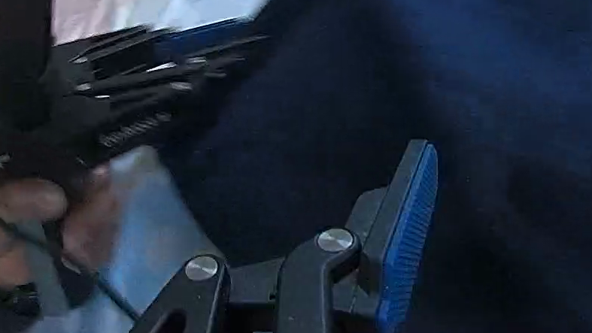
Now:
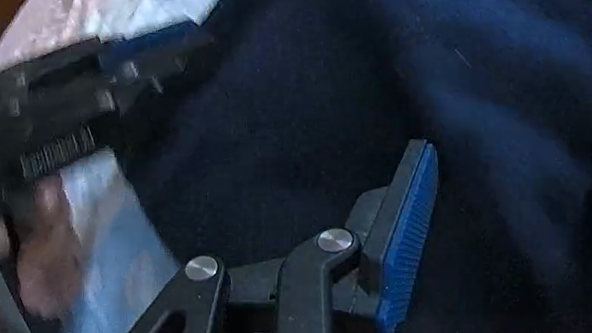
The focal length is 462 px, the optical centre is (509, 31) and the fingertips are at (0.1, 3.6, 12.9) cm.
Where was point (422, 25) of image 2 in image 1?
[435, 46]
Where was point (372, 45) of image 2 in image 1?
[392, 58]
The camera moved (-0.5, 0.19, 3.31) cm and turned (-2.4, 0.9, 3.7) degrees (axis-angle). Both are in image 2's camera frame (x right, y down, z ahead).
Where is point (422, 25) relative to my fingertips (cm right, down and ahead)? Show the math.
Same point in image 1: (435, 46)
Lens distortion: small
With the camera's turn undone = (435, 46) rotated by (2.4, -0.9, -3.7) degrees = (428, 32)
Disparity in y = 32 - 25 = 7 px, too small to triangulate
Estimated depth ≈ 16.4 cm
Right of the camera = (x - centre x) · depth / focal length = (422 - 509) · 16.4 / 462 = -3.1 cm
Down from the camera = (y - centre y) · depth / focal length = (25 - 31) · 16.4 / 462 = -0.2 cm
From the fingertips = (right, down, depth) - fingertips = (-3.1, -0.2, 16.4) - (0.1, 3.6, 12.9) = (-3.2, -3.8, 3.5) cm
Would the fingertips close on that exact spot? no
